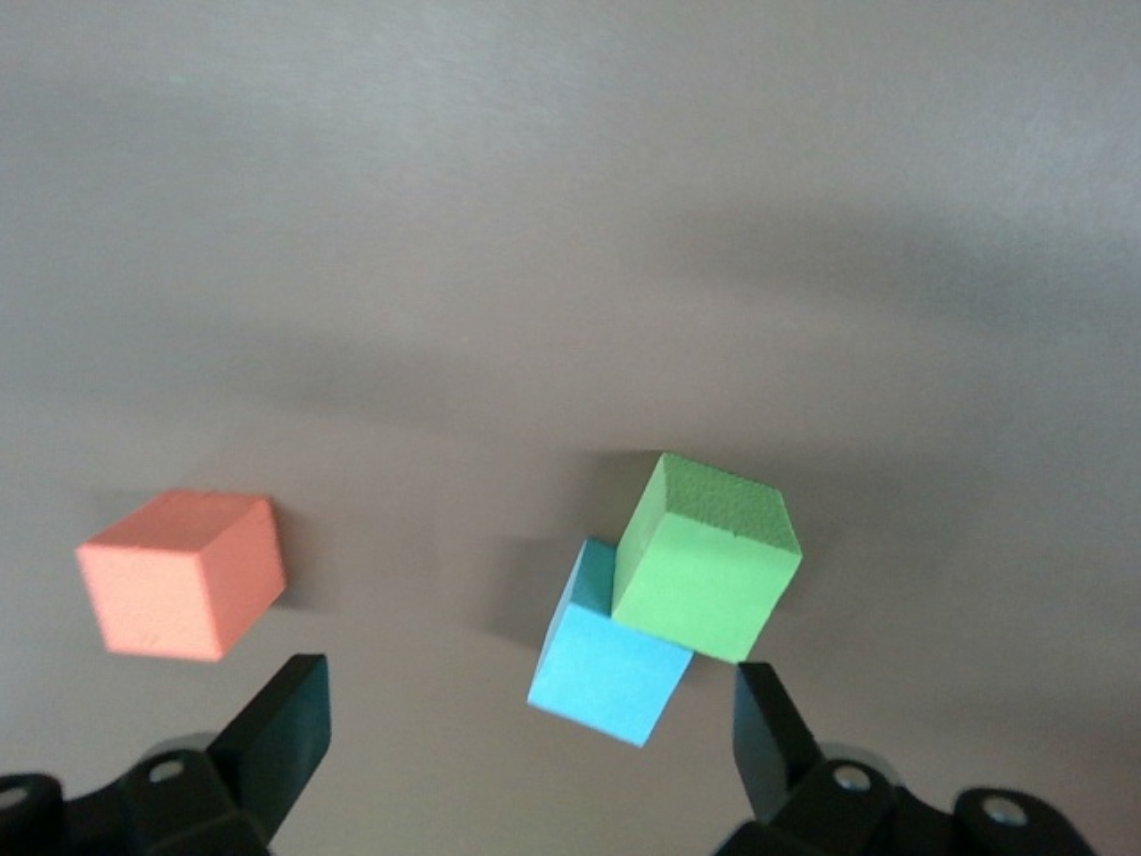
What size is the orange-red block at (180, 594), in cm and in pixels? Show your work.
Actual span ≈ 8.8 cm
Opposite edges: (180, 489), (180, 658)
Span in pixels = 658 − 489 = 169 px
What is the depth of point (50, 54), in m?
0.294
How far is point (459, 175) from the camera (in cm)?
29.4
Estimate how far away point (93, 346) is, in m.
0.344
